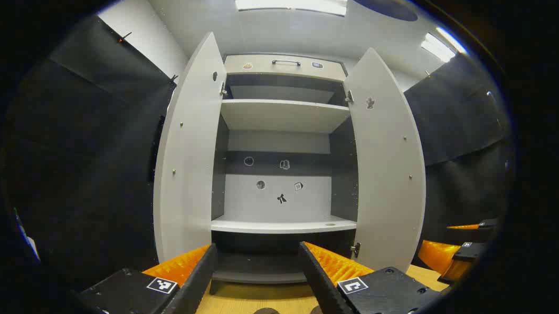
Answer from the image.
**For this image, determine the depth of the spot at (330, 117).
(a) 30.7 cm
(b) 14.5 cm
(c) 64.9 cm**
(c)

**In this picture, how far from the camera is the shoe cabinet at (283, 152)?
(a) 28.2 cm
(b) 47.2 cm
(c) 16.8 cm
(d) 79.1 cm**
(d)

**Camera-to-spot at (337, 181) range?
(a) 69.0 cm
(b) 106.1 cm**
(a)

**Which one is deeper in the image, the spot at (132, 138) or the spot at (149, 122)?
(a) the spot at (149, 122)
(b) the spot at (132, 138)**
(a)

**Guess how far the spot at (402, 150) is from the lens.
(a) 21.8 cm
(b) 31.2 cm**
(b)

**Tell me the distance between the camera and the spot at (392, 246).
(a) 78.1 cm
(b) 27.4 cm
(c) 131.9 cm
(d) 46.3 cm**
(b)

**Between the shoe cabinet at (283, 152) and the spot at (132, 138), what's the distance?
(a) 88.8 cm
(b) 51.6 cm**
(a)

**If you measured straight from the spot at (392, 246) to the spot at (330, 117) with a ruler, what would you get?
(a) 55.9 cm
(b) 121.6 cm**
(a)

